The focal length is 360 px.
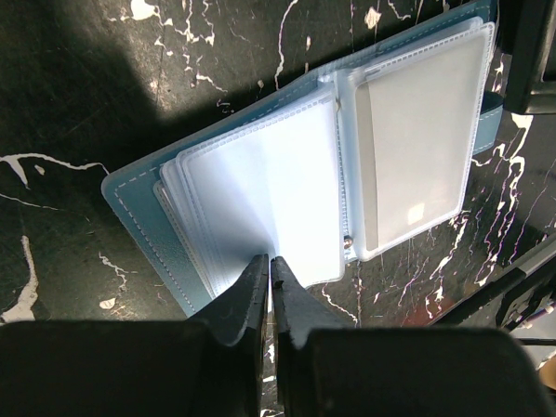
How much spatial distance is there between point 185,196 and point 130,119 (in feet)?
0.09

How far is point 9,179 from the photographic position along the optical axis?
0.305 ft

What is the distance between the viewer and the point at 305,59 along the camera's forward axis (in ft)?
0.39

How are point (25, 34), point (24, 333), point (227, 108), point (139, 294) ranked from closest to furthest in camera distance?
point (24, 333) → point (25, 34) → point (227, 108) → point (139, 294)

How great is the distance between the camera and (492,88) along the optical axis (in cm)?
18.0

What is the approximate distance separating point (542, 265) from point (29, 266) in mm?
448

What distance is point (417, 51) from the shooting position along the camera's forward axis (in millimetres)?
124

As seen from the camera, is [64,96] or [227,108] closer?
[64,96]

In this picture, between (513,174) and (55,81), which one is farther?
(513,174)

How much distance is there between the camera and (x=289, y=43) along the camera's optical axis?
11.4 centimetres

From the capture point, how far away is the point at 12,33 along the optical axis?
0.259 feet

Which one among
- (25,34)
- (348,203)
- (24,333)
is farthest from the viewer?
(348,203)

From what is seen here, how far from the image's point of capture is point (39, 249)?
0.11 m

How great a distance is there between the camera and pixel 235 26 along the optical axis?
103 millimetres

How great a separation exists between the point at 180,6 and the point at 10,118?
0.05 meters

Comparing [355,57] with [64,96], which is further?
[355,57]

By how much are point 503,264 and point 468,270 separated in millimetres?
62

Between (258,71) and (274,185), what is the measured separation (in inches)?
1.47

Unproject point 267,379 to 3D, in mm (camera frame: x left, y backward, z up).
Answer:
(3, -95, -45)

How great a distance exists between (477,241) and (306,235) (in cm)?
18.4

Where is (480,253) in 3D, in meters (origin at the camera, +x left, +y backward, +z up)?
(-0.159, -0.284, -0.035)

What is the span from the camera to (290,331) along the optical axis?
0.07m

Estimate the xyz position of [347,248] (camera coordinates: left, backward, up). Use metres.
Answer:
(-0.033, -0.176, -0.019)
